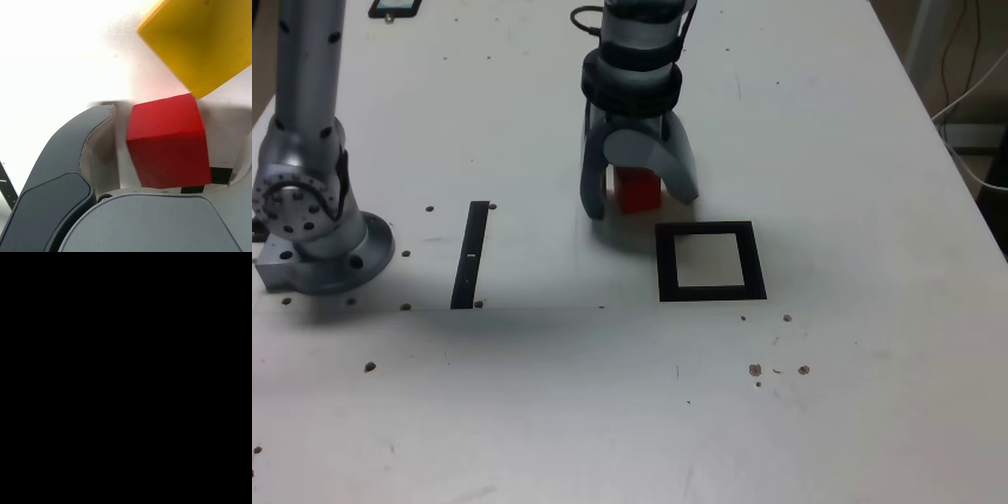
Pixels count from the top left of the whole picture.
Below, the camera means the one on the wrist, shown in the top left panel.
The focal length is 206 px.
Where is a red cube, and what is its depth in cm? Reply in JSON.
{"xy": [170, 141], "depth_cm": 10.3}
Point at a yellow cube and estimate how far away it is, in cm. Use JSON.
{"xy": [214, 42], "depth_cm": 7.7}
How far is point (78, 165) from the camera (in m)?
0.078
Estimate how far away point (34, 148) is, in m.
0.181
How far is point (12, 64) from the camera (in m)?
0.139
